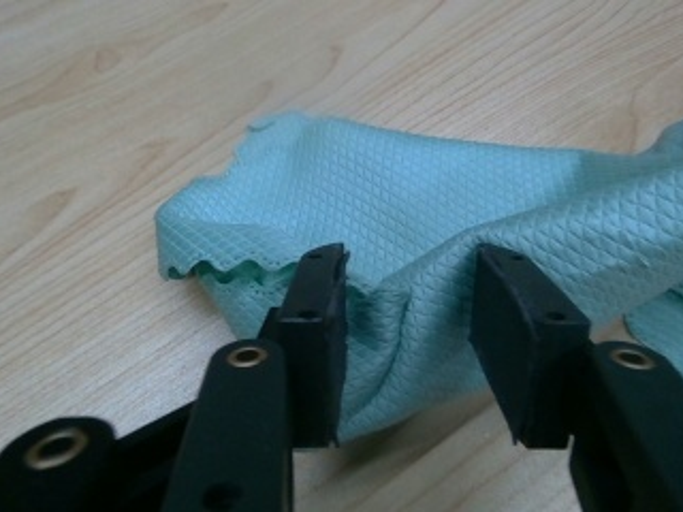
Distance of the spot at pixel (231, 137) from camera < 8 centimetres?
No.
Farther one, the spot at pixel (464, 43) or the spot at pixel (639, 218)?
The spot at pixel (464, 43).
Relative to the camera, is the spot at pixel (526, 353) farther off than the spot at pixel (348, 380)?
No.
How far is the spot at pixel (528, 242) from me, looking through this camera, in centimeters? Write numbers in words.
Nine centimetres.
I'd like the distance from the camera to the spot at pixel (442, 41). Measure in centimeters. Write numbers in words.
Nineteen centimetres.
